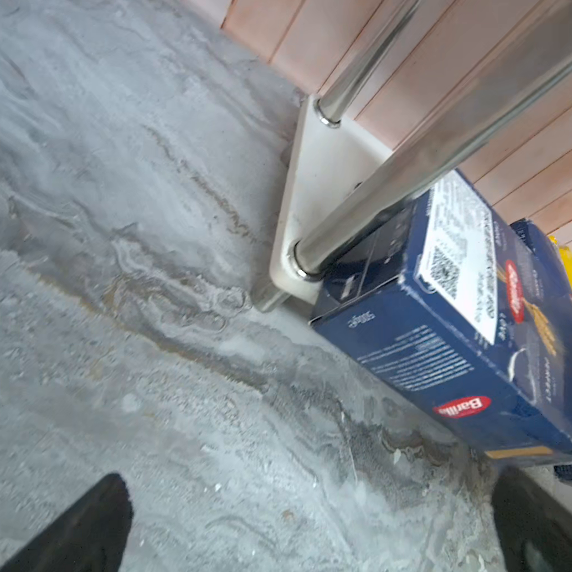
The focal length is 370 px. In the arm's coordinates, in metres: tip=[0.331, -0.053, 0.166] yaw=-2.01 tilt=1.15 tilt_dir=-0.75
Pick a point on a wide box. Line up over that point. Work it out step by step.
Wide box: pixel (452, 326)
Spot straight below the gripper: (156, 512)
Gap right in the image ≈ 0.092 m
Gap up in the image ≈ 0.072 m
Image right, in the arm's axes = (cos(yaw), sin(yaw)) = (cos(-2.01), sin(-2.01)) = (-0.425, -0.905)
Image up, in the arm's axes = (-sin(yaw), cos(yaw)) = (0.905, -0.425)
Move = gap right × image right + gap up × image up = 0.092 × (-0.425, -0.905) + 0.072 × (0.905, -0.425) = (0.026, -0.114) m
Goal = tip + move = (0.331, -0.053) + (0.026, -0.114) = (0.357, -0.167) m
Distance to move = √(0.026² + (-0.114)²) = 0.117 m
Lined up to begin with (within 0.02 m)? 0.117 ≥ 0.02, so no
